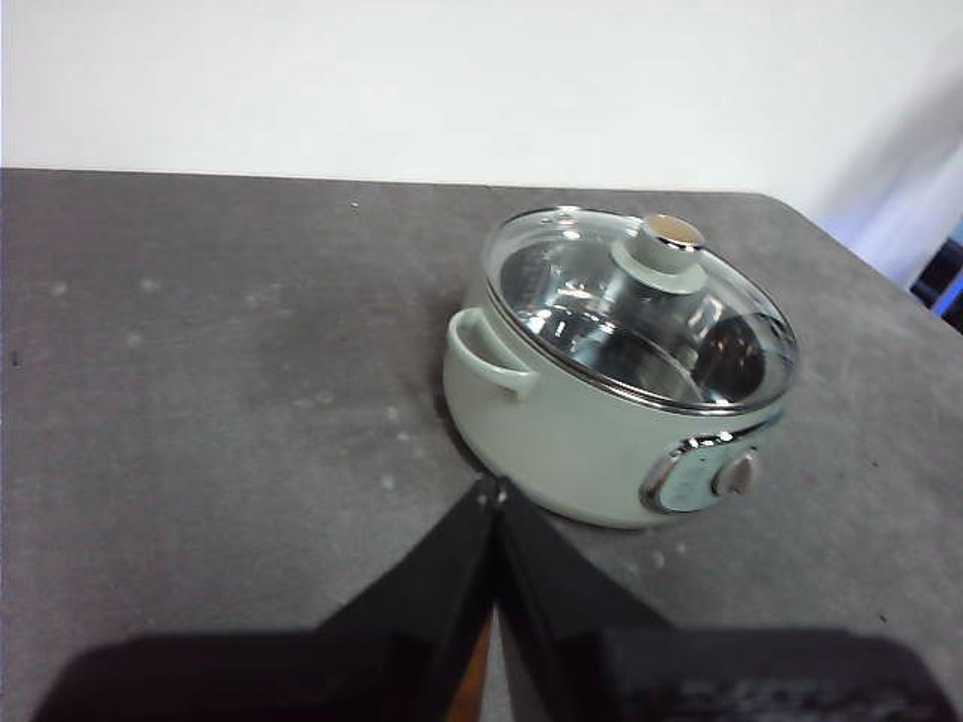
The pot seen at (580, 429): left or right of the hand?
Right.
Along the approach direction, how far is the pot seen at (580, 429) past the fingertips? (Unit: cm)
About 26.7 cm.
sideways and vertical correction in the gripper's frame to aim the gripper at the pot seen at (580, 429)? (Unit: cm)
5.4 cm to the right, 11.5 cm down.
